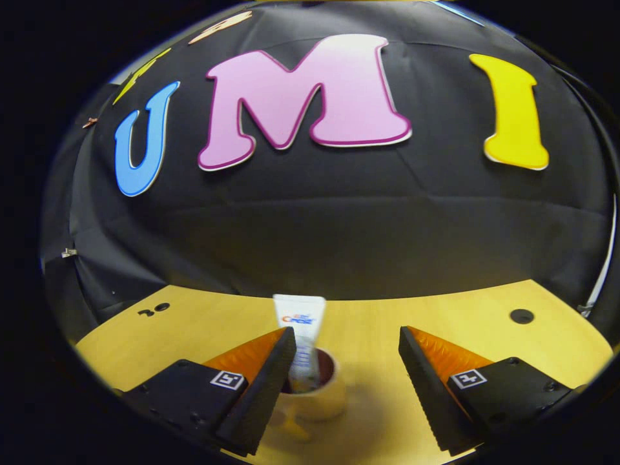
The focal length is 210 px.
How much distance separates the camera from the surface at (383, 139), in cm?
27.0 centimetres

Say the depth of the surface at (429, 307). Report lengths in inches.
12.6 inches

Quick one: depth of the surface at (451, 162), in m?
0.257 metres

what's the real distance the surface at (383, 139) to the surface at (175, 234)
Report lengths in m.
0.508 metres

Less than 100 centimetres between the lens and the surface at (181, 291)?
yes

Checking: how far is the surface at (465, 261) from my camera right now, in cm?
30.9 centimetres

